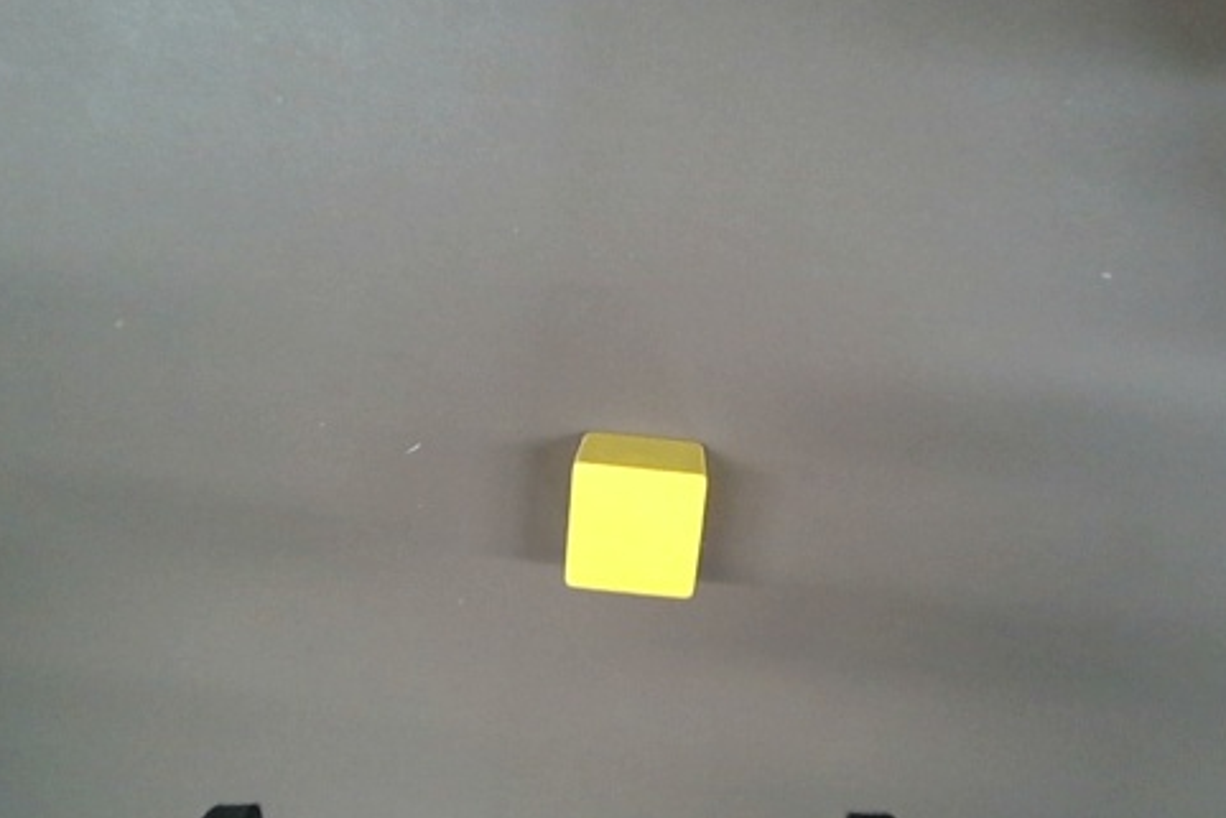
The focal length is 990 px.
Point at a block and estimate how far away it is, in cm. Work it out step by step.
Location: (641, 518)
Opposite edges: (565, 507), (705, 522)
Size in the image = √((705 - 565)² + (522 - 507)²) = 141 px
Actual size ≈ 5.2 cm
Distance = focal length × actual size / size in the image = 990 × 5.2 / 141 = 36.5 cm
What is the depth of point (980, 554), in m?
0.413
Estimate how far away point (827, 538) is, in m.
0.414
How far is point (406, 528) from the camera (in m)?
0.423
